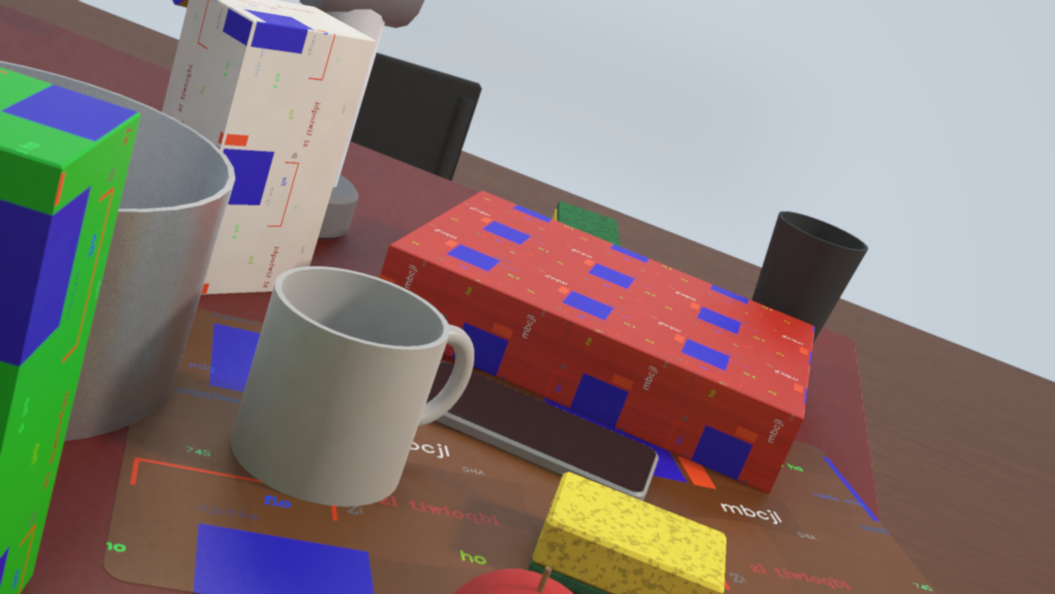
A straight line from the cup at (807, 268) to the mug at (341, 387) would be 489 mm long.
Of the box at (268, 124) and the cup at (807, 268), the one nearer the lens is the box.
Measured from the camera, the phone at (546, 435) is 711 mm away.
